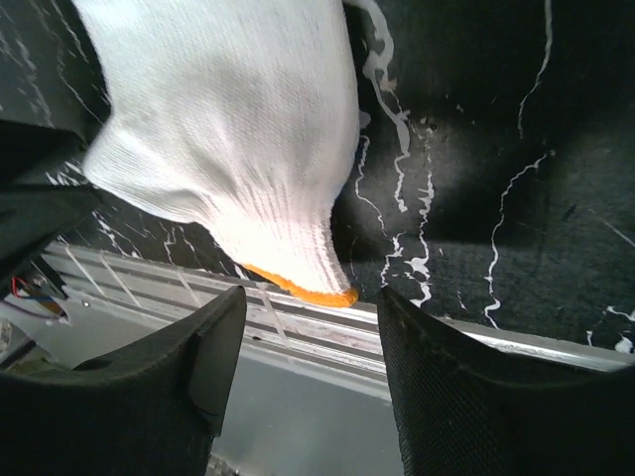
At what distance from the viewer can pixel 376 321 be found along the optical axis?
21.4 centimetres

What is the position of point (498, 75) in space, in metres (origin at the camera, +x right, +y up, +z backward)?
(0.050, 0.047, -0.108)

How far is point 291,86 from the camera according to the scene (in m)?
0.131

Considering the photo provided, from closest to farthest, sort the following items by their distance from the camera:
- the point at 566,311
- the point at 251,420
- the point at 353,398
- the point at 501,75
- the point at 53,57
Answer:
the point at 501,75 < the point at 566,311 < the point at 53,57 < the point at 353,398 < the point at 251,420

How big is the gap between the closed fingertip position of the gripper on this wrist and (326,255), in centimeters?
2.0

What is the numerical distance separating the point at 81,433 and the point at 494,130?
12.4 centimetres

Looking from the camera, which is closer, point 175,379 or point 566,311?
point 175,379

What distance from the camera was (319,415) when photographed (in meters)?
0.333

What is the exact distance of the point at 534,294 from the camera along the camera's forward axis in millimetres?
153

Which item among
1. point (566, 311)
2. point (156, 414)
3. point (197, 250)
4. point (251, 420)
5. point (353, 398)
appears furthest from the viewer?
point (251, 420)

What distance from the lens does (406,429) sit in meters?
0.104

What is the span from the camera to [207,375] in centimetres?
9.7

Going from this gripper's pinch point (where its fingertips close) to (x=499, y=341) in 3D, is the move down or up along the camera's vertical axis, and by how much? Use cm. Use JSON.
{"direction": "down", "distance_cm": 2.7}

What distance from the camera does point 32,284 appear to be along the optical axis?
0.424m

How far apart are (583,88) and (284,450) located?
0.473 m

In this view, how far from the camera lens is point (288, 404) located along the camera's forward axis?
13.68 inches

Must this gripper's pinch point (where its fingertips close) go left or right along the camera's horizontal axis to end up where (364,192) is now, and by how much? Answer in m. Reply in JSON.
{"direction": "right", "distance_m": 0.021}

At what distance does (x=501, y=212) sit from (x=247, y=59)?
103 millimetres

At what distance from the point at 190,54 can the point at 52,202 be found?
3.85 inches

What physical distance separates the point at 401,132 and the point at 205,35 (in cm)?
7.5

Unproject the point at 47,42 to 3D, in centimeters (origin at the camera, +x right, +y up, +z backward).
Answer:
(-12.4, 9.2, -17.6)

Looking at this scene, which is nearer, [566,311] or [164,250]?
[566,311]

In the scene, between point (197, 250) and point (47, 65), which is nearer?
point (47, 65)

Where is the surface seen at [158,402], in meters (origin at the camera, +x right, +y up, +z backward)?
(-0.028, -0.028, -0.068)

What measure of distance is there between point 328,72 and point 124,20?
8.1 centimetres

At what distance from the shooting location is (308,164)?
0.479 ft

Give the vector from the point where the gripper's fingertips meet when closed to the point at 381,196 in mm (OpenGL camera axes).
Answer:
(27, 37, -5)
